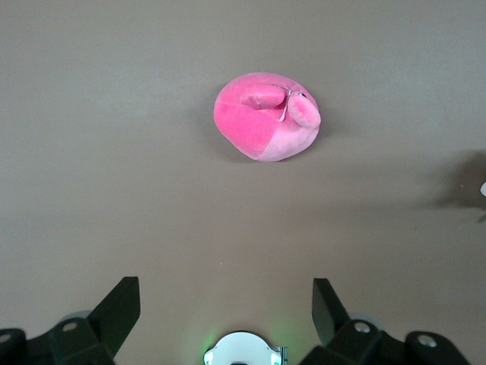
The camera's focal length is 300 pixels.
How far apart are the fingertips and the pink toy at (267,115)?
Distance from the claw tips to the pink toy at (267,115) is estimated at 339mm.
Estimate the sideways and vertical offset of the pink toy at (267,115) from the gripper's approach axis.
To line the gripper up with the pink toy at (267,115) in its own frame, it should move 45mm right and 144mm up.
